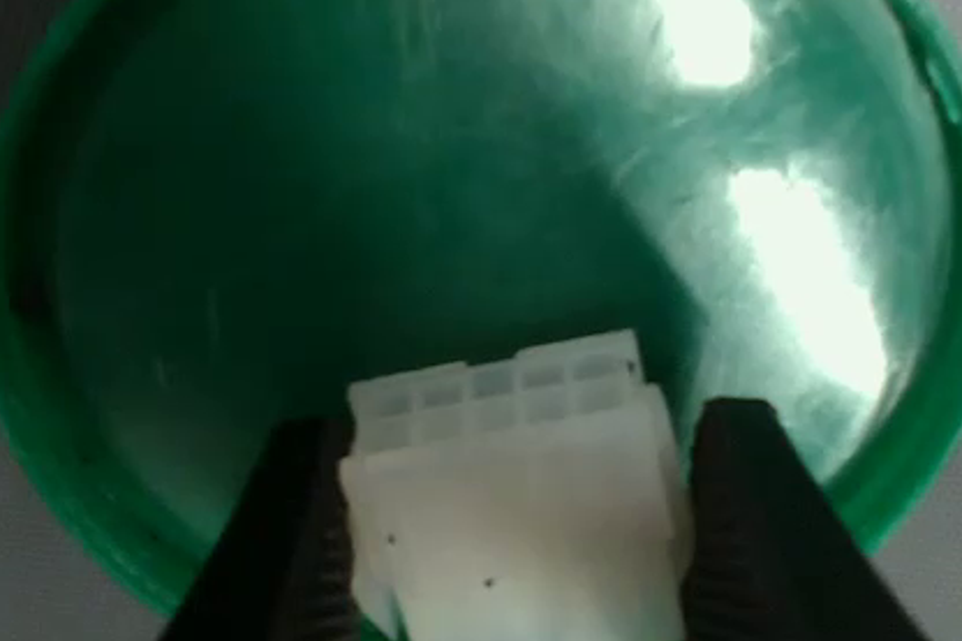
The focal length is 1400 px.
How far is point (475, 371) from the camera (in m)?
0.121
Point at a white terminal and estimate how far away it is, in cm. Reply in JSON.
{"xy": [516, 498], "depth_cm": 11.3}
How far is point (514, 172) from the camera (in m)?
0.118
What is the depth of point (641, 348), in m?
0.125
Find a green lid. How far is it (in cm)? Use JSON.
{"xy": [477, 200], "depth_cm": 11.9}
